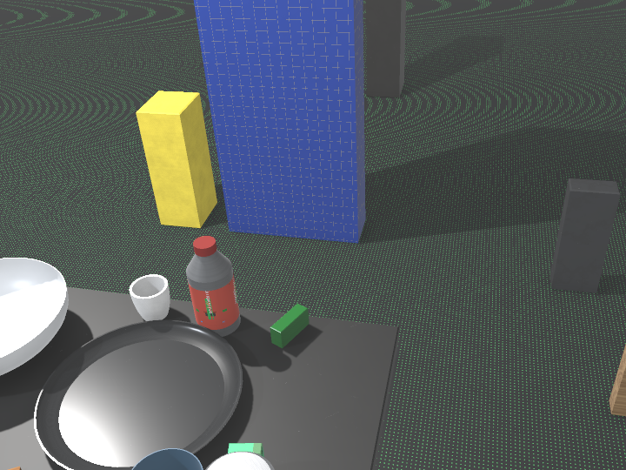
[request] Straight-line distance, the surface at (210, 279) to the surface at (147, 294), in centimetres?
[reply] Roughly 16cm.
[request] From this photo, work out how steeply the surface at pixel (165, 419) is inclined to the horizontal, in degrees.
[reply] Roughly 0°.
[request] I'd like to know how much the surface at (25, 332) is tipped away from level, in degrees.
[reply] Roughly 0°.
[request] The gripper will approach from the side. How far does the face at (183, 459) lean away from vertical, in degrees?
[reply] Roughly 0°.
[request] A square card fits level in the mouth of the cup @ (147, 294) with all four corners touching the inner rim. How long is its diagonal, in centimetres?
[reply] Roughly 5cm.
